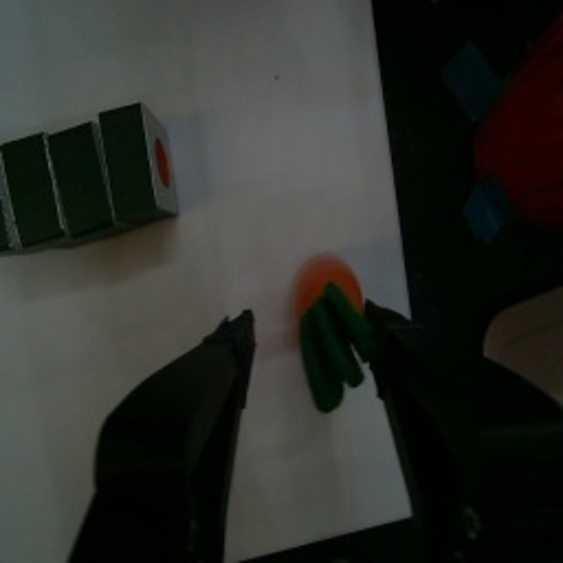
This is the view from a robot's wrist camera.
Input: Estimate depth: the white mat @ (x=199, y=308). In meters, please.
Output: around 0.194m
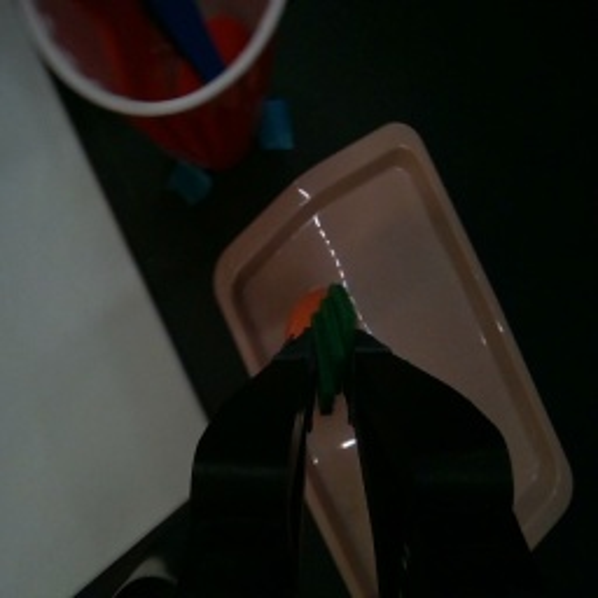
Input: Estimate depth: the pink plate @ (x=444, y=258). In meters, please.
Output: around 0.233m
